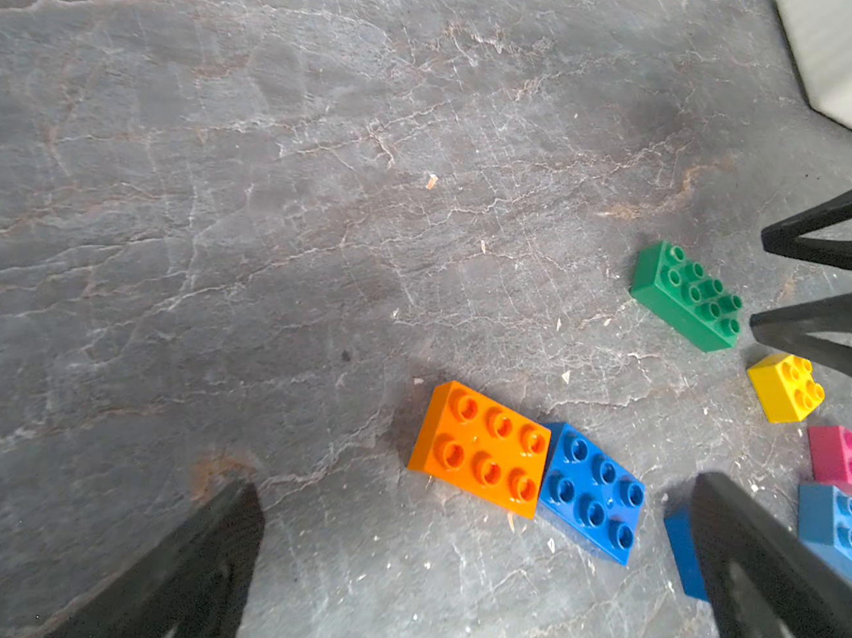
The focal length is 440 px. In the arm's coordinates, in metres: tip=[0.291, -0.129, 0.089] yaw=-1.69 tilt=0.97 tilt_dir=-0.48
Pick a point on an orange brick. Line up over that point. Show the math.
Orange brick: at (479, 447)
Where the gripper would land: (371, 491)
Error right in the picture ≈ 0.035 m
Error up in the picture ≈ 0.014 m
Picture right, in the arm's axes = (cos(yaw), sin(yaw)) = (cos(-1.69), sin(-1.69)) = (-0.119, -0.993)
Picture up, in the arm's axes = (-sin(yaw), cos(yaw)) = (0.993, -0.119)
Move = error right * picture right + error up * picture up = 0.035 * (-0.119, -0.993) + 0.014 * (0.993, -0.119) = (0.010, -0.036) m
New position = tip + move = (0.291, -0.129) + (0.010, -0.036) = (0.301, -0.165) m
Distance to move = sqrt(0.010^2 + (-0.036)^2) = 0.037 m
Already lined up (within 0.02 m)? 0.037 >= 0.02, so no
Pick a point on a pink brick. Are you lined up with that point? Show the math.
Pink brick: at (843, 453)
Where the gripper would land: (371, 491)
Error right in the picture ≈ 0.283 m
Error up in the picture ≈ 0.013 m
Picture right, in the arm's axes = (cos(yaw), sin(yaw)) = (cos(-1.69), sin(-1.69)) = (-0.119, -0.993)
Picture up, in the arm's axes = (-sin(yaw), cos(yaw)) = (0.993, -0.119)
Move = error right * picture right + error up * picture up = 0.283 * (-0.119, -0.993) + 0.013 * (0.993, -0.119) = (-0.021, -0.283) m
New position = tip + move = (0.291, -0.129) + (-0.021, -0.283) = (0.270, -0.412) m
Distance to move = sqrt((-0.021)^2 + (-0.283)^2) = 0.284 m
Lined up (within 0.02 m)? 0.284 >= 0.02, so no
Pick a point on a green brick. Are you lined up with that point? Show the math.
Green brick: at (687, 299)
Where the gripper would land: (371, 491)
Error right in the picture ≈ 0.166 m
Error up in the picture ≈ 0.087 m
Picture right, in the arm's axes = (cos(yaw), sin(yaw)) = (cos(-1.69), sin(-1.69)) = (-0.119, -0.993)
Picture up, in the arm's axes = (-sin(yaw), cos(yaw)) = (0.993, -0.119)
Move = error right * picture right + error up * picture up = 0.166 * (-0.119, -0.993) + 0.087 * (0.993, -0.119) = (0.067, -0.175) m
New position = tip + move = (0.291, -0.129) + (0.067, -0.175) = (0.358, -0.304) m
Distance to move = sqrt(0.067^2 + (-0.175)^2) = 0.187 m
Lined up (within 0.02 m)? 0.187 >= 0.02, so no
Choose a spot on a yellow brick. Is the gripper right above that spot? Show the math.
Yellow brick: at (787, 391)
Where the gripper would land: (371, 491)
Error right in the picture ≈ 0.240 m
Error up in the picture ≈ 0.045 m
Picture right, in the arm's axes = (cos(yaw), sin(yaw)) = (cos(-1.69), sin(-1.69)) = (-0.119, -0.993)
Picture up, in the arm's axes = (-sin(yaw), cos(yaw)) = (0.993, -0.119)
Move = error right * picture right + error up * picture up = 0.240 * (-0.119, -0.993) + 0.045 * (0.993, -0.119) = (0.016, -0.244) m
New position = tip + move = (0.291, -0.129) + (0.016, -0.244) = (0.307, -0.373) m
Distance to move = sqrt(0.016^2 + (-0.244)^2) = 0.245 m
Lined up (within 0.02 m)? 0.245 >= 0.02, so no
